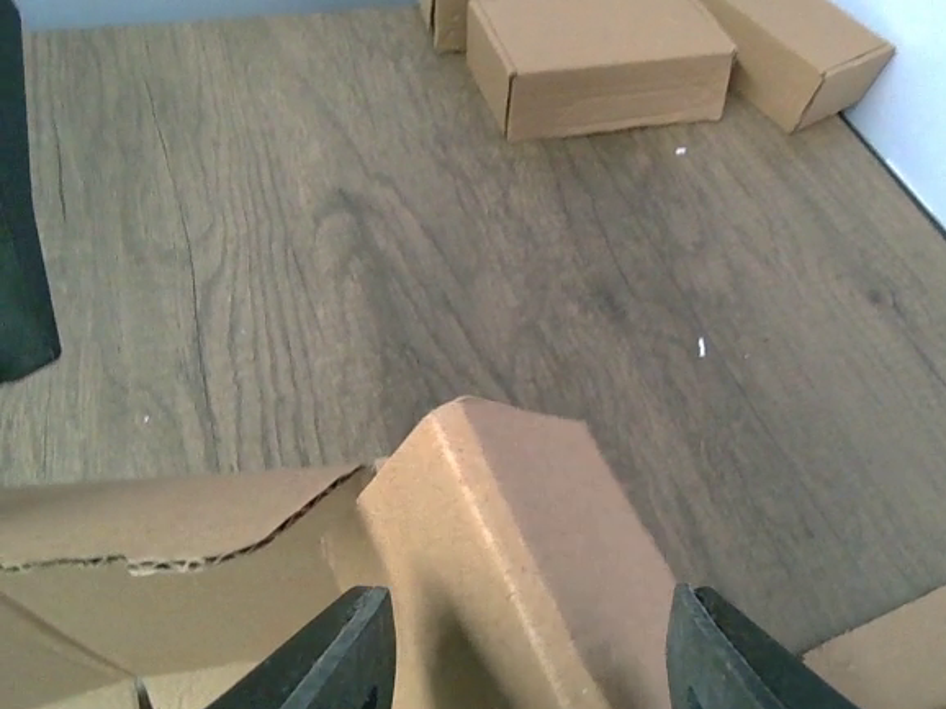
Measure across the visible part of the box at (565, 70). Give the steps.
True span ≈ 19.7 cm
Opposite edges: (470, 70), (730, 70)
Span in pixels = 730 − 470 = 260 px
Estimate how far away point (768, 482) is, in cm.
35.3
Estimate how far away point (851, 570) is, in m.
0.33
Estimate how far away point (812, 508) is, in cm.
34.8
